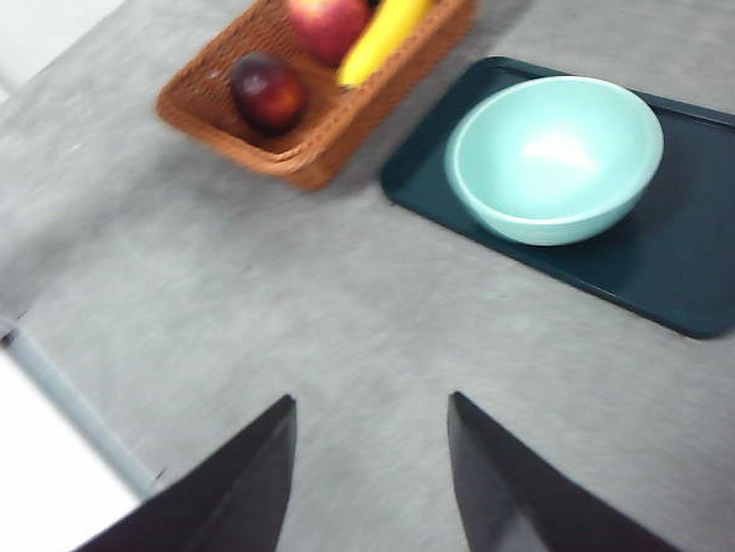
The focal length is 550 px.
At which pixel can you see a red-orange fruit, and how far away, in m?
(325, 16), 0.481 m

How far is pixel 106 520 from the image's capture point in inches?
14.04

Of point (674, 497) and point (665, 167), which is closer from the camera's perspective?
point (674, 497)

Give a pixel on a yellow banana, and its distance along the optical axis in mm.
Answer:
(384, 33), 457 mm

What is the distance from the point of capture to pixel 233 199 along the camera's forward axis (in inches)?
18.93

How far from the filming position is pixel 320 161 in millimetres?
426

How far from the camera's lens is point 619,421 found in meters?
0.300

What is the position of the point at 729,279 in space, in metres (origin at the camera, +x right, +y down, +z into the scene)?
(0.209, 0.002, 0.320)

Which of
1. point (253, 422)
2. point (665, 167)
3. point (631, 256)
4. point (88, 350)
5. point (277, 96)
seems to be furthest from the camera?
point (277, 96)

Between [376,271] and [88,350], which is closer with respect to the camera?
[376,271]

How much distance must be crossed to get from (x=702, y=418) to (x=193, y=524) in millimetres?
295

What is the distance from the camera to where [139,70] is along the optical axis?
2.103 ft

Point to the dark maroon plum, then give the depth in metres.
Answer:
[268,93], 0.460 metres

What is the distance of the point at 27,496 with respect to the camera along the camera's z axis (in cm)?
38.2

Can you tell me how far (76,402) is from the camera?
0.415 metres

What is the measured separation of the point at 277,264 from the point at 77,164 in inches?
11.49

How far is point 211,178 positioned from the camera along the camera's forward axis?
505mm

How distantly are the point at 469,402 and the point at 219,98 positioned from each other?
0.474m

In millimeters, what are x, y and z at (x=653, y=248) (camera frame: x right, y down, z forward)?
(178, -17, 345)

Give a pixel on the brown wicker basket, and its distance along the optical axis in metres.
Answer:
[214,106], 0.515 metres

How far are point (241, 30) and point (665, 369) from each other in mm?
446
